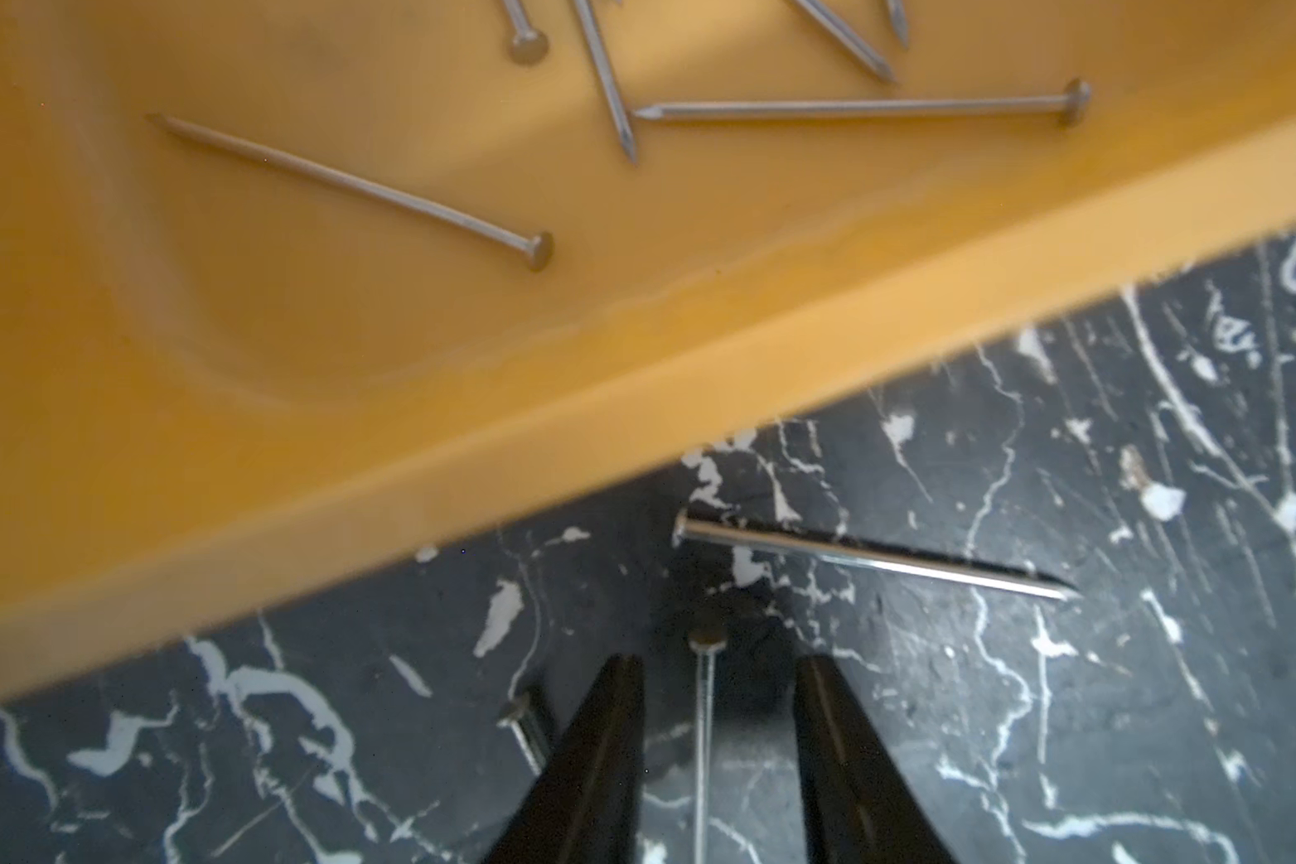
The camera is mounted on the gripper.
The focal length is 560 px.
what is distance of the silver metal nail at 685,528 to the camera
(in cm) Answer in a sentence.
It's about 9.6 centimetres away.
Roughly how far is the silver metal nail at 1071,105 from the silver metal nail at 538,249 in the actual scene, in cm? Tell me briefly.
Best guess: 9.0 centimetres.
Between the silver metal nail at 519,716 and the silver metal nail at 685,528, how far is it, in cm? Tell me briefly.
Just about 4.6 centimetres.
